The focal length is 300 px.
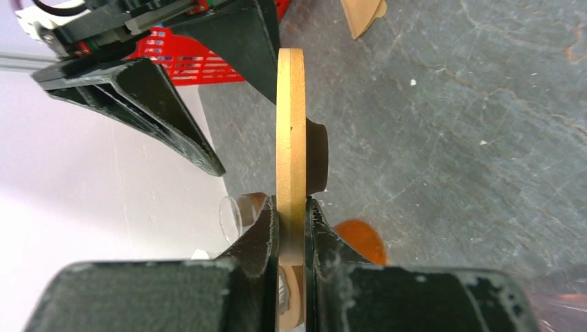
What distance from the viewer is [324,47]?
17.16 inches

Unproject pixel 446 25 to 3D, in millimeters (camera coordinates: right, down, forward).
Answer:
(147, -140, 293)

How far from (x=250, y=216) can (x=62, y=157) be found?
50.3 cm

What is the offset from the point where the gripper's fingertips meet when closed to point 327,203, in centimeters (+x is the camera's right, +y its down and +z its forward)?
(4.6, 3.8, 31.3)

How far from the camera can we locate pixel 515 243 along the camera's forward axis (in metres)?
0.262

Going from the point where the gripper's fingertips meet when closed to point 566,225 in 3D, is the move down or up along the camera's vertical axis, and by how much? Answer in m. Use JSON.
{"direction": "down", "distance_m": 0.028}

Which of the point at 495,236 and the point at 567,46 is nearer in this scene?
the point at 567,46

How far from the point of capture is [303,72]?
0.418ft

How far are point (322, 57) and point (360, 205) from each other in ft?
0.733

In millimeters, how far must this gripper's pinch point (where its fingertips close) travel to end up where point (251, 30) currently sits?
127

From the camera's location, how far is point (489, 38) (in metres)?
0.264

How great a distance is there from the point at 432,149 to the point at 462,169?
3.7 cm

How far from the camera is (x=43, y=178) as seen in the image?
607 mm

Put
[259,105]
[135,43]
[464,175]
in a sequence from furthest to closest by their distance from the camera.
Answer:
[259,105], [464,175], [135,43]

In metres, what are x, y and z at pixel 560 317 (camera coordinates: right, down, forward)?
(0.213, 0.123, 0.241)

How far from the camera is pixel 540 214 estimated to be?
0.245m

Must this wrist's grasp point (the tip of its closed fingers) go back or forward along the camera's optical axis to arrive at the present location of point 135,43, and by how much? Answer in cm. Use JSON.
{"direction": "forward", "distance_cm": 3.4}

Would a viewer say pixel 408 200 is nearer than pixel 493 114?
No

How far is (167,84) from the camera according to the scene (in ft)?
0.491

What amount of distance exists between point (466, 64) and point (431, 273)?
30.8 cm

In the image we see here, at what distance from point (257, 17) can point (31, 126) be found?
709mm

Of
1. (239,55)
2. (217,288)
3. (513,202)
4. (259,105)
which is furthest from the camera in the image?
(259,105)

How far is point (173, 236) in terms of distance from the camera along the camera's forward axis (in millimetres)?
670

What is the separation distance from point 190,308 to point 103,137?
81.7 cm

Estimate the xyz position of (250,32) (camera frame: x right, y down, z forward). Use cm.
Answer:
(-3.2, -9.2, 20.4)

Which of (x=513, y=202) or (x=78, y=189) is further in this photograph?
(x=78, y=189)

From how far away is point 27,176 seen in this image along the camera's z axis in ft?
1.952
